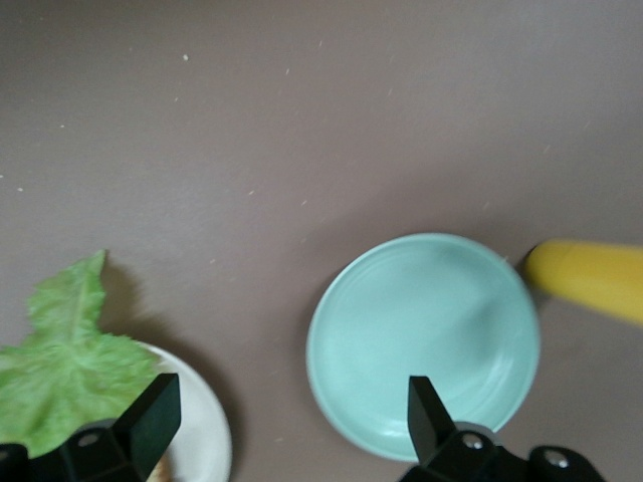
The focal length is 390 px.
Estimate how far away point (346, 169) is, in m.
0.342
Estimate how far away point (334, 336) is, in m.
0.343
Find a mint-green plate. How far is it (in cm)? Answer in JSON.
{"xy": [422, 340], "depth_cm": 35.2}
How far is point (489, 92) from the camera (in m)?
0.341
